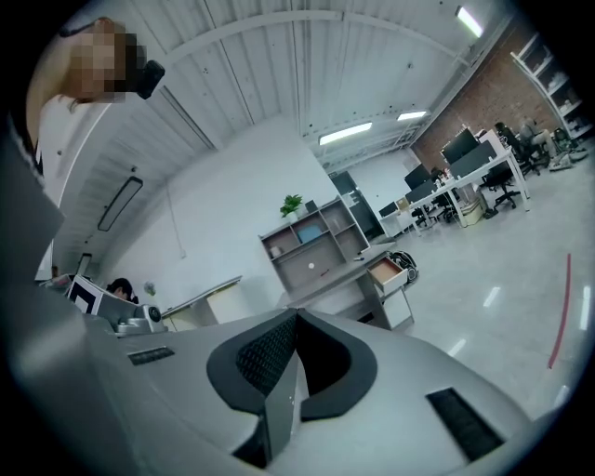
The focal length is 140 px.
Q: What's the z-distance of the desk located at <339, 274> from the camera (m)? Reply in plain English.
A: The camera sees the desk located at <339, 274> at a depth of 0.96 metres.
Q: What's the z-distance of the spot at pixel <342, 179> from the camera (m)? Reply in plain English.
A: The spot at pixel <342, 179> lies at roughly 4.11 metres from the camera.
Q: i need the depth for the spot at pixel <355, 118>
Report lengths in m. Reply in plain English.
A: The spot at pixel <355, 118> is at a depth of 2.29 metres.
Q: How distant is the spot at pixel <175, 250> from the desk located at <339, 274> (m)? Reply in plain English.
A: The spot at pixel <175, 250> lies at a distance from the desk located at <339, 274> of about 1.91 metres.
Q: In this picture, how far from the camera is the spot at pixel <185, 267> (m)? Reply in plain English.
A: In camera coordinates, the spot at pixel <185, 267> has a depth of 1.40 metres.
